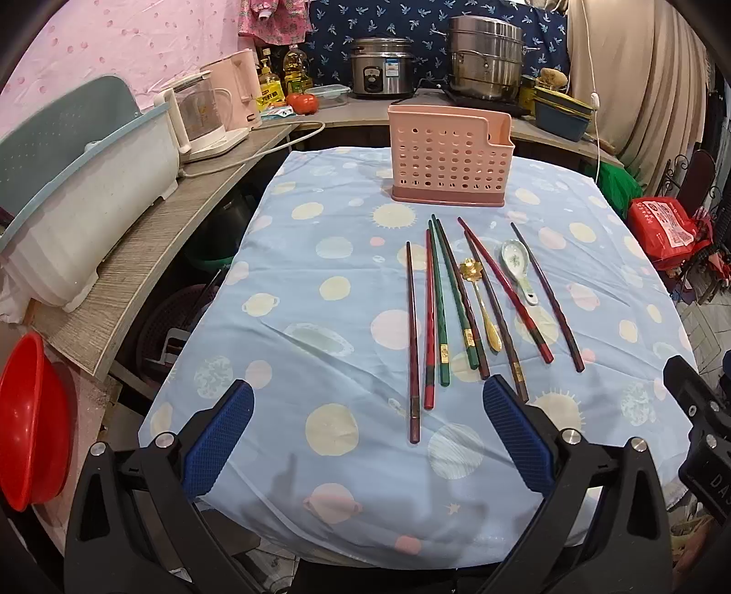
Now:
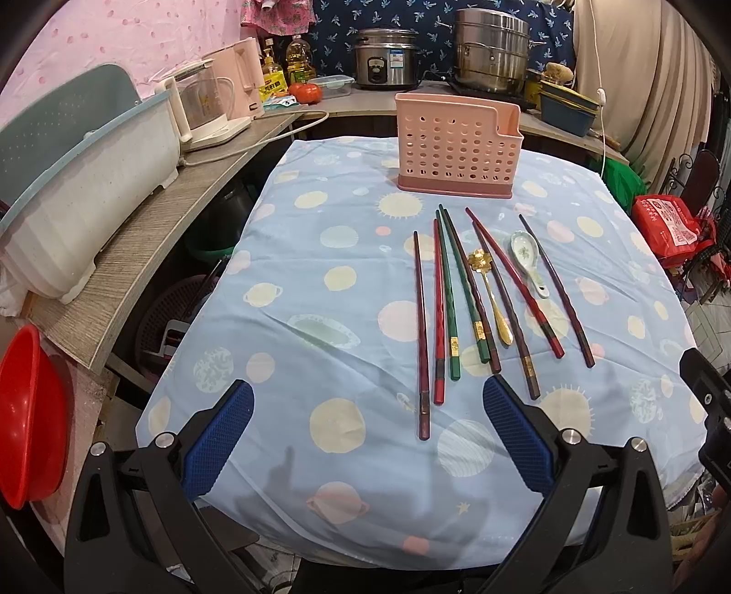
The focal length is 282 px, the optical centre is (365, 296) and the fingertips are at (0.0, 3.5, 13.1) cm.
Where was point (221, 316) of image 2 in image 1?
[220, 325]
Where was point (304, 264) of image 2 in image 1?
[300, 275]
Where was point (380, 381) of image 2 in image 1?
[373, 387]
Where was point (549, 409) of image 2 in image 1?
[546, 410]
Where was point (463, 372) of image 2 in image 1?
[452, 378]
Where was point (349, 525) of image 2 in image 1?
[343, 524]
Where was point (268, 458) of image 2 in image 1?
[267, 460]
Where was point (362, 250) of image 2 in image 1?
[356, 260]
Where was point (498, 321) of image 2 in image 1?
[488, 328]
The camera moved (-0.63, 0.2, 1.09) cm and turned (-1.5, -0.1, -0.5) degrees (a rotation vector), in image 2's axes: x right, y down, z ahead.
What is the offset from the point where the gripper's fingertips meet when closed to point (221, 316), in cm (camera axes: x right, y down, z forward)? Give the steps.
Match in image 1: (220, 325)
Lens distortion: too large to triangulate
Depth ≈ 28.4 cm
Right of the camera ≈ -16.1 cm
Down from the camera ≈ 2.2 cm
Offset = (right, down, depth) − fingertips = (-16.1, 2.2, 28.4) − (0.0, 3.5, 13.1) = (-16.1, -1.3, 15.3) cm
Is that point where the fingertips would close? no
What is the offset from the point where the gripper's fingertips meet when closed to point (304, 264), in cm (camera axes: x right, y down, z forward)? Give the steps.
Match in image 1: (300, 275)
Lens distortion: small
Corrected for the turn = (300, 275) rotated by (1.5, 0.1, 0.5) degrees = (301, 267)
Shift in x = 301 − 304 = -3 px, too small to triangulate
Depth ≈ 32.1 cm
Right of the camera ≈ -7.2 cm
Down from the camera ≈ -3.7 cm
Offset = (right, down, depth) − fingertips = (-7.2, -3.7, 32.1) − (0.0, 3.5, 13.1) = (-7.2, -7.2, 19.0) cm
Is that point where the fingertips would close? no
